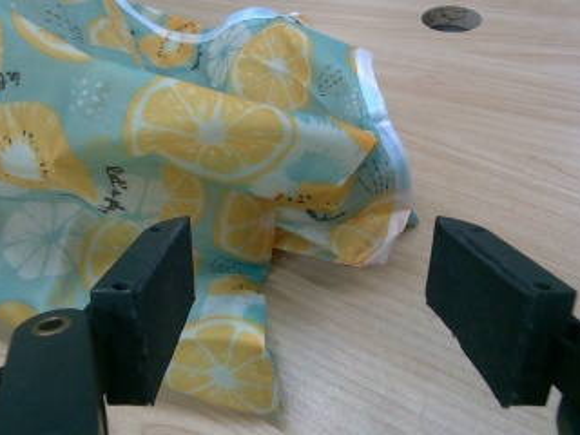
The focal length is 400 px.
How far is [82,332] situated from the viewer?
2.42 inches

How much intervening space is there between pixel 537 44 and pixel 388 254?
0.24 metres

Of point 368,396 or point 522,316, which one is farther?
point 368,396

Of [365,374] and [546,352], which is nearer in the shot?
[546,352]

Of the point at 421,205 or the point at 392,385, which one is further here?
the point at 421,205

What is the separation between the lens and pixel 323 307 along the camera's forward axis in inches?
7.29

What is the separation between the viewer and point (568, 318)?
69 mm

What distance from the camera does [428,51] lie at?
1.029 feet

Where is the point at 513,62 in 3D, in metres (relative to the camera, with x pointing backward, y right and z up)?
(-0.294, 0.165, 0.115)

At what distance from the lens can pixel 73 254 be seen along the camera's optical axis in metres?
0.18

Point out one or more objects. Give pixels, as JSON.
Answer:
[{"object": "white hem", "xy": [376, 104]}]

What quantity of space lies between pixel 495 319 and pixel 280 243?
0.13 m

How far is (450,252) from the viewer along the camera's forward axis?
91mm

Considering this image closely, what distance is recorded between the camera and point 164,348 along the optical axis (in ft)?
0.26

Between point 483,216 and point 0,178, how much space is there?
0.740 feet

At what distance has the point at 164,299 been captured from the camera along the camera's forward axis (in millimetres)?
78

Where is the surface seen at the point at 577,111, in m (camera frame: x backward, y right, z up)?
(-0.254, 0.183, 0.068)

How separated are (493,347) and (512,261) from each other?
0.67 inches
